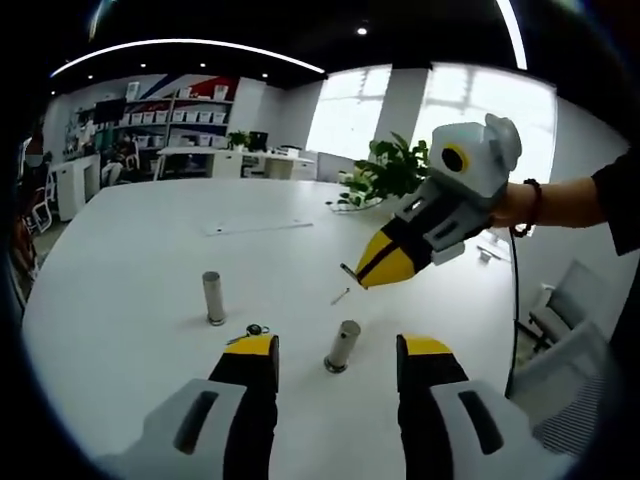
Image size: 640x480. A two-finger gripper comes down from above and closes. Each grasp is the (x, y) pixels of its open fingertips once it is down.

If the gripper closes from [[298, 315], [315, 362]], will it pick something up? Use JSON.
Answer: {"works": false, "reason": "misses"}

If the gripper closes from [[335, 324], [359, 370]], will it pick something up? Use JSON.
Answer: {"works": true}

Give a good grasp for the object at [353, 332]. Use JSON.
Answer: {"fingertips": [[314, 358], [365, 336]]}

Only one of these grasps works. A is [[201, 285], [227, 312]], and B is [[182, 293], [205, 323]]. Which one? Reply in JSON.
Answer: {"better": "A", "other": "misses"}

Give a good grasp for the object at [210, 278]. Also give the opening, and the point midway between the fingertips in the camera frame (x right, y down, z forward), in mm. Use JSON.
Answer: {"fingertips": [[196, 300], [231, 297]], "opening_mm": 42, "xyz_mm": [-132, 61, 203]}

